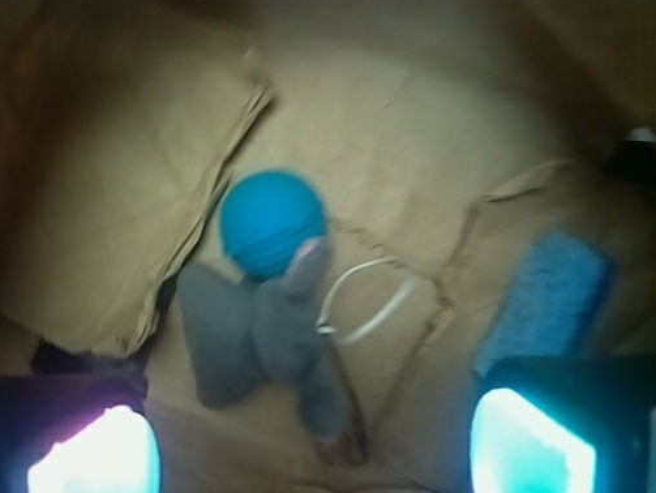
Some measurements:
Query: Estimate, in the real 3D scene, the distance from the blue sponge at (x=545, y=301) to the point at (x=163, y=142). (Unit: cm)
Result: 17 centimeters
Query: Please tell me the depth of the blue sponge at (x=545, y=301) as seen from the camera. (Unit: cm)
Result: 17 centimeters
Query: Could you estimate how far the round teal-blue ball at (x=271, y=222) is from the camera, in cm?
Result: 15 centimeters
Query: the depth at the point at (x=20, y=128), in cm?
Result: 17 centimeters
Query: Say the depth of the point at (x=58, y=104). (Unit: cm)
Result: 17 centimeters
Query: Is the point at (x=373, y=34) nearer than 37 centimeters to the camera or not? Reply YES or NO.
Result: YES
